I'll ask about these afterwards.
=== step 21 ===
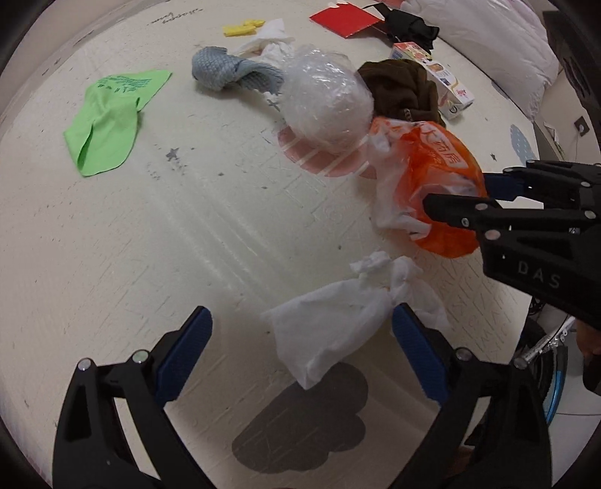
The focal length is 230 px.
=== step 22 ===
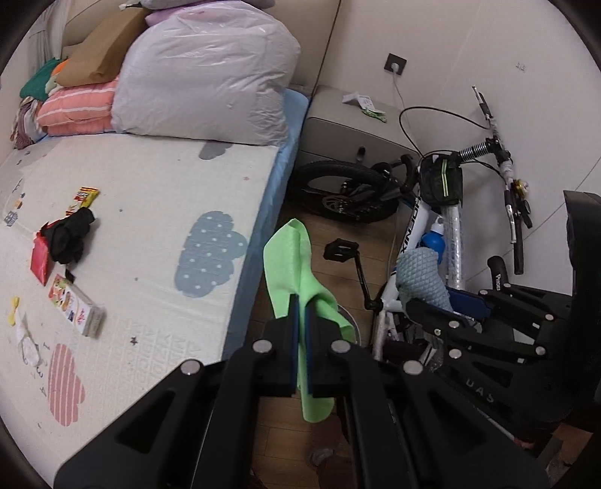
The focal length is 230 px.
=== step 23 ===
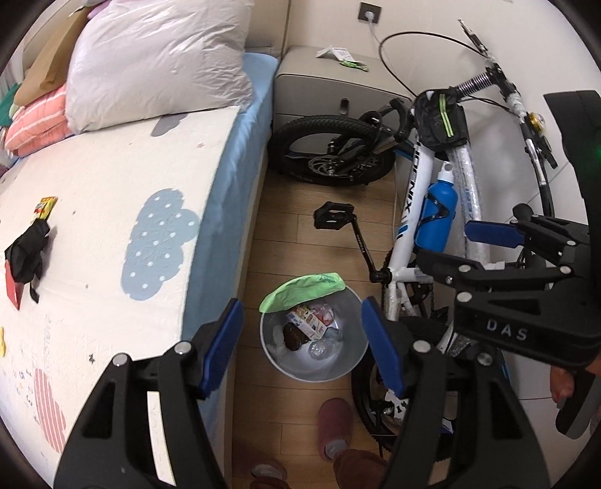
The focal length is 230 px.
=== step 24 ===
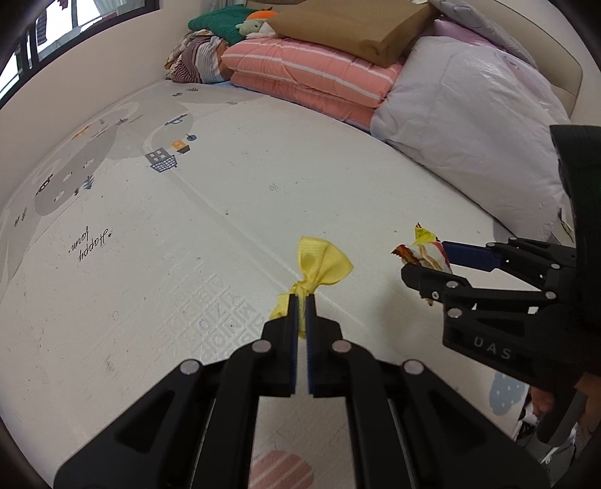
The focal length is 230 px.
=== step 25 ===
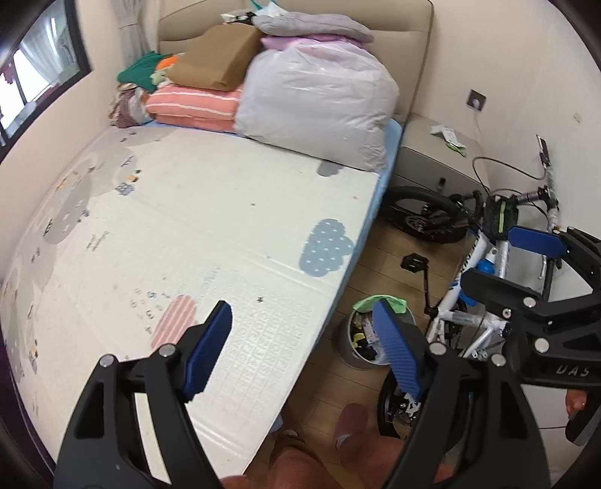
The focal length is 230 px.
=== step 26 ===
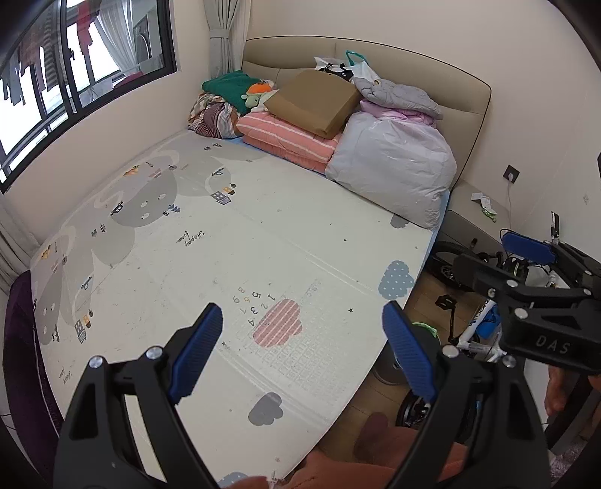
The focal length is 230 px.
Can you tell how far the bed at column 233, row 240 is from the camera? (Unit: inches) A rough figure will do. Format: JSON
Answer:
{"estimate_in": 31}
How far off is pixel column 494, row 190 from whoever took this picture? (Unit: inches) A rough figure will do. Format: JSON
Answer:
{"estimate_in": 39}
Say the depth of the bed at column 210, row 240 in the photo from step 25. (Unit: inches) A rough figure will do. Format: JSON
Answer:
{"estimate_in": 21}
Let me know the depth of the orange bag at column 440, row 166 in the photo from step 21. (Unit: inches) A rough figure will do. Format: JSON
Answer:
{"estimate_in": 4}
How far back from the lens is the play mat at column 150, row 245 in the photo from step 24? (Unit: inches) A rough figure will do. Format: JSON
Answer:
{"estimate_in": 11}
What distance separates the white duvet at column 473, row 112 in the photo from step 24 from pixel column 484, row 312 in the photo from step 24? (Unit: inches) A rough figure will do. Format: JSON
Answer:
{"estimate_in": 16}
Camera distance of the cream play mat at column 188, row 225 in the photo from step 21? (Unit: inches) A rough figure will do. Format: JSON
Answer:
{"estimate_in": 5}
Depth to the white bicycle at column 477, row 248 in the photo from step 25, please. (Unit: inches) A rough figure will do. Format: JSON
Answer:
{"estimate_in": 23}
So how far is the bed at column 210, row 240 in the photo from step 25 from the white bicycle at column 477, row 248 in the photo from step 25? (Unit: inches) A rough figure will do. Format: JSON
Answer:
{"estimate_in": 31}
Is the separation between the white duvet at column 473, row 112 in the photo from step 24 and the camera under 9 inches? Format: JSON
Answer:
{"estimate": false}
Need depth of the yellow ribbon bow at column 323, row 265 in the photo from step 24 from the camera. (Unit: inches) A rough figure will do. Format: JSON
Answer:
{"estimate_in": 5}
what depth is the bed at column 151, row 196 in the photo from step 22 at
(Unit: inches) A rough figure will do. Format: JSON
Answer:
{"estimate_in": 15}
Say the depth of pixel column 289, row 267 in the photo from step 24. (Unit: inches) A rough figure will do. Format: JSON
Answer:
{"estimate_in": 11}
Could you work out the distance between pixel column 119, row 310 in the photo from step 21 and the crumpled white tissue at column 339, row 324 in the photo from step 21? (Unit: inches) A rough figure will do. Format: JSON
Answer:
{"estimate_in": 6}
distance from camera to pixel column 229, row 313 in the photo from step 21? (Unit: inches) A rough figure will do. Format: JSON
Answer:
{"estimate_in": 5}
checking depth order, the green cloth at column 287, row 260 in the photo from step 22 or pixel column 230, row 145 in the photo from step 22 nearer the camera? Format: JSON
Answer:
{"estimate": "green cloth at column 287, row 260 in the photo from step 22"}
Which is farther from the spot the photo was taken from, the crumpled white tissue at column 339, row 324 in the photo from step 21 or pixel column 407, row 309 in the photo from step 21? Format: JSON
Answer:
{"estimate": "crumpled white tissue at column 339, row 324 in the photo from step 21"}
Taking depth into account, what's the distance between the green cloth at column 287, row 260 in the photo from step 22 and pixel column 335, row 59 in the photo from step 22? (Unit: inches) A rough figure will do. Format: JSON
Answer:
{"estimate_in": 41}
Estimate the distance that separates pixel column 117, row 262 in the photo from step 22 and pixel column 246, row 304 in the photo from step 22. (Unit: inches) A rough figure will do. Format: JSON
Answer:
{"estimate_in": 10}
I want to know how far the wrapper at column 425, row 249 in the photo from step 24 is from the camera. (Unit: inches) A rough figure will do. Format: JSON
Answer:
{"estimate_in": 6}
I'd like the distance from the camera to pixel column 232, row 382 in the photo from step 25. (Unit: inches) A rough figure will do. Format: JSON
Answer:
{"estimate_in": 15}
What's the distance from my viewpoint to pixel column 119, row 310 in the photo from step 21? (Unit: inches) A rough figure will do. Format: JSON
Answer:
{"estimate_in": 4}
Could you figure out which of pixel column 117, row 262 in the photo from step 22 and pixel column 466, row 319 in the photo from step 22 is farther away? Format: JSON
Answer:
{"estimate": "pixel column 117, row 262 in the photo from step 22"}
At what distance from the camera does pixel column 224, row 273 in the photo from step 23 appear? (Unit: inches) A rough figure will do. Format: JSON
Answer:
{"estimate_in": 14}
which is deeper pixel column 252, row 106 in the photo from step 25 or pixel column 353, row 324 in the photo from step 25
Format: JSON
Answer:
{"estimate": "pixel column 353, row 324 in the photo from step 25"}
